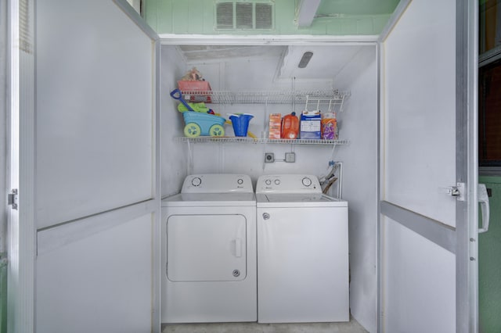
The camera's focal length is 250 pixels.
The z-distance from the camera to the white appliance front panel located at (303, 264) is 1.89 m.
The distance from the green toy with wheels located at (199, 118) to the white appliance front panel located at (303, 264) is 1.50 m.
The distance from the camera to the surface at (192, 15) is 1.67 m.
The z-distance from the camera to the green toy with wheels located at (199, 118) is 2.28 m.
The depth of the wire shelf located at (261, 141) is 2.33 m.
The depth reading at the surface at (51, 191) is 1.07 m.
